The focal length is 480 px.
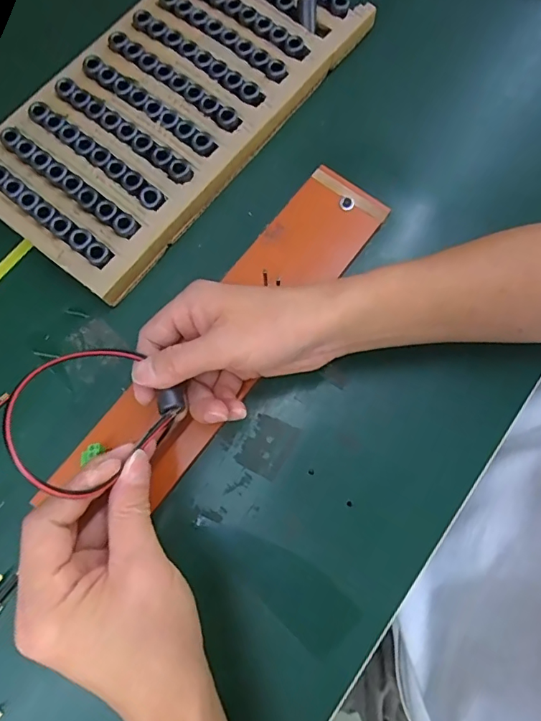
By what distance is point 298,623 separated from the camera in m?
0.333

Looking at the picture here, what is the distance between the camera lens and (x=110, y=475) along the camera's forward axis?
0.262 metres

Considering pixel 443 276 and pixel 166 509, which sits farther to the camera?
pixel 166 509

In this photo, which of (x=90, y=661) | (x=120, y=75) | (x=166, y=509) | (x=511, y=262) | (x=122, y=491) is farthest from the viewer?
(x=120, y=75)

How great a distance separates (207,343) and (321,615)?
202 millimetres

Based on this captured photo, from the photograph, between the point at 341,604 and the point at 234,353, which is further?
the point at 341,604

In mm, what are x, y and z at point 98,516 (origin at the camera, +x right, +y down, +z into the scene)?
(-99, 89, 280)

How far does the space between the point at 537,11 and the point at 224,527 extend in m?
0.567

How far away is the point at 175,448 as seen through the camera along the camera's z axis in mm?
353

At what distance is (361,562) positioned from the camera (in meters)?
0.342

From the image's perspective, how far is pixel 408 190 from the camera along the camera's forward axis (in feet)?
1.399

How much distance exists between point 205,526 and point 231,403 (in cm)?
9.9

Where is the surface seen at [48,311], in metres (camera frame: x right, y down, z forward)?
(-0.178, -0.040, 0.382)

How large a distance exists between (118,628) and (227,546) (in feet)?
0.389

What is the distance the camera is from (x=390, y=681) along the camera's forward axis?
449 mm

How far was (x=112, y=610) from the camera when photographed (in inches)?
9.26

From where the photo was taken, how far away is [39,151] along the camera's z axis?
377 millimetres

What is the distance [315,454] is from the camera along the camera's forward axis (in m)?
0.359

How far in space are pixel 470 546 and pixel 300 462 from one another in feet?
0.469

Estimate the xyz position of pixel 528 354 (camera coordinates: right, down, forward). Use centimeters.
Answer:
(18.9, -0.5, 34.9)

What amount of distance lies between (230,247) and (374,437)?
193 mm

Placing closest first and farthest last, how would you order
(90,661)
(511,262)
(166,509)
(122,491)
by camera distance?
(90,661), (122,491), (511,262), (166,509)
